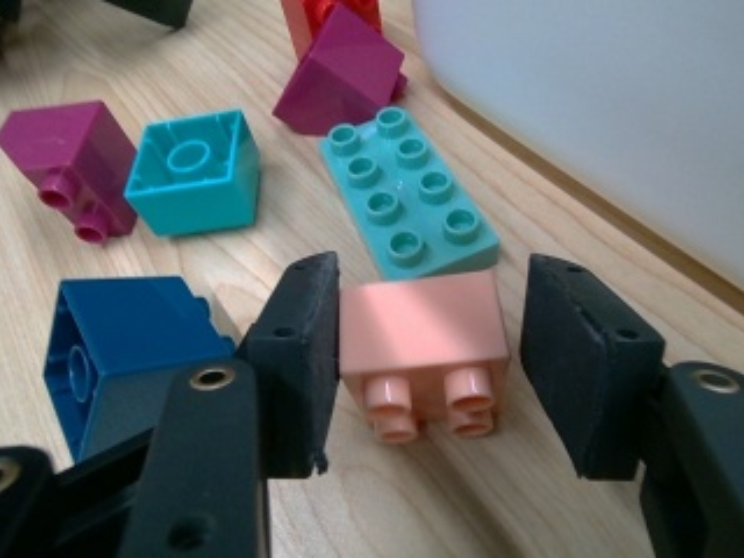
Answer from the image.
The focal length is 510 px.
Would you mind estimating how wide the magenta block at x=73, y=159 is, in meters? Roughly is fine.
about 0.04 meters
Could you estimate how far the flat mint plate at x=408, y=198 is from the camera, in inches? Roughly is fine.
about 6 inches
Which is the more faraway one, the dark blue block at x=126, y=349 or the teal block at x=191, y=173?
the teal block
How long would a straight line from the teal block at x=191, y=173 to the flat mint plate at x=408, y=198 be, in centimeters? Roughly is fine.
about 6 centimeters
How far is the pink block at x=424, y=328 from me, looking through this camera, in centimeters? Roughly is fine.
about 9 centimeters
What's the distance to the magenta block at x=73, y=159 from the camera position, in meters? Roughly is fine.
about 0.14 meters
